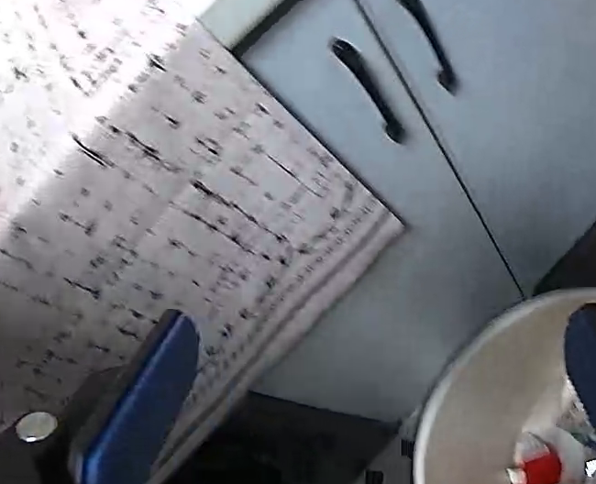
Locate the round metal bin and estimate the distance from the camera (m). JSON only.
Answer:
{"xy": [470, 411], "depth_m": 0.409}

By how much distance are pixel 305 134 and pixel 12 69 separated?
0.245 metres

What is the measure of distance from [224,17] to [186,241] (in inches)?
6.13

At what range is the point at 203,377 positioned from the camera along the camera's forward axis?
1.605 ft

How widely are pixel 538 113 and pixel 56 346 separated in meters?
0.528

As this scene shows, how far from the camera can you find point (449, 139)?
50.8 centimetres

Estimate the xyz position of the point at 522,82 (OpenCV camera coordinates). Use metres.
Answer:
(0.222, -0.157, 0.514)

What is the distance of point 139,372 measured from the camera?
0.091 m

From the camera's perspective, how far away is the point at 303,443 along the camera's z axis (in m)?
0.788

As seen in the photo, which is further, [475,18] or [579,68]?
[579,68]

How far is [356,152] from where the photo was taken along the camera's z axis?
1.478 feet

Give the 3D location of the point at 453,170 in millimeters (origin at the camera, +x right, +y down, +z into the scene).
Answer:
(156, -71, 552)

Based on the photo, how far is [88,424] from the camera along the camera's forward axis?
0.081 meters

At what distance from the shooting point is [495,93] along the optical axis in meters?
0.501

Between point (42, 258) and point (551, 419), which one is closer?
point (42, 258)

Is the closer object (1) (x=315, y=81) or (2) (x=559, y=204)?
(1) (x=315, y=81)

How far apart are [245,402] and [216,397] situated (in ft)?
0.340

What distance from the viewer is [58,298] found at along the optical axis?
0.357m
